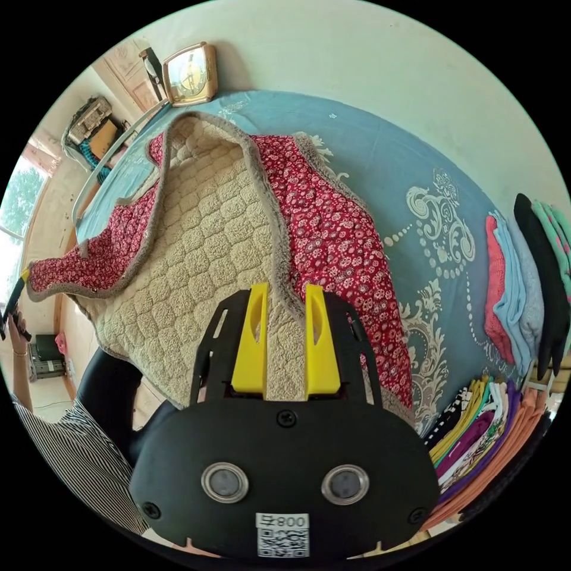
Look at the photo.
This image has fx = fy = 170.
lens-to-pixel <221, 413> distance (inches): 1.7
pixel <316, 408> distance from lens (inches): 1.9
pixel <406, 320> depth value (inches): 10.6
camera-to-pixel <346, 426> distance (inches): 1.6
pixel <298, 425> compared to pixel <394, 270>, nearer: pixel <298, 425>
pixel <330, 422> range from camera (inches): 1.7
